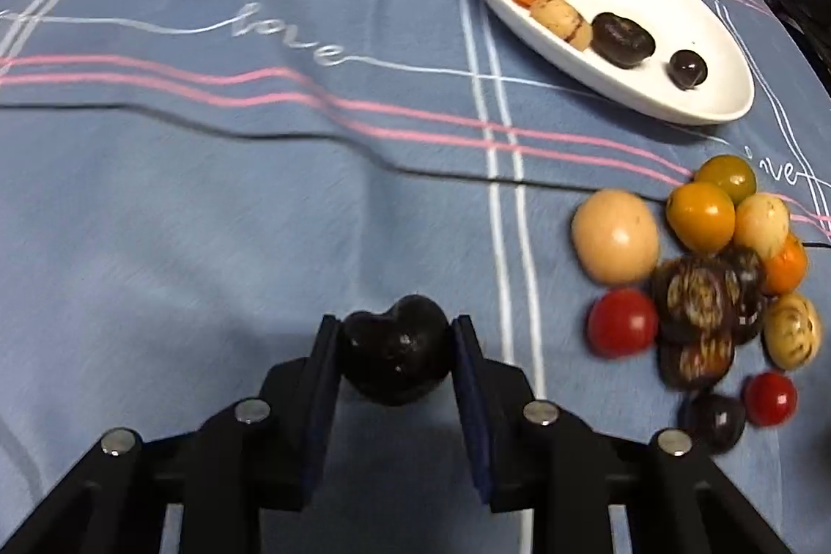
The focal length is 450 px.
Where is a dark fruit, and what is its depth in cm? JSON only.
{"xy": [395, 360], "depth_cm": 10.8}
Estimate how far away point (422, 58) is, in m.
0.245
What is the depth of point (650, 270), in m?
0.178
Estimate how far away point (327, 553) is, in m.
0.118
